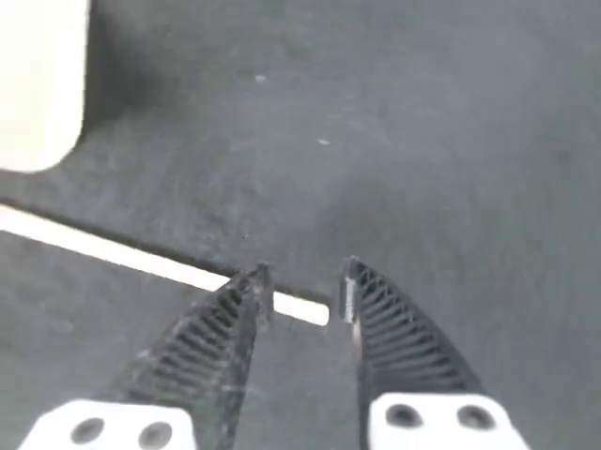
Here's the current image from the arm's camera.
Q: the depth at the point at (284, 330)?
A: 15.8 centimetres
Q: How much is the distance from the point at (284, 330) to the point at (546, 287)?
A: 9.9 centimetres
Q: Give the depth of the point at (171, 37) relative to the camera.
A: 13.4 centimetres
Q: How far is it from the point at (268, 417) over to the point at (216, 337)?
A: 8.5 centimetres
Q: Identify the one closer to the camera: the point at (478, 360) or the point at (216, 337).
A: the point at (216, 337)
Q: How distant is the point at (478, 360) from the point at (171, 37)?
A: 15.9 centimetres
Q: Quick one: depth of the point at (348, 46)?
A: 13.7 centimetres
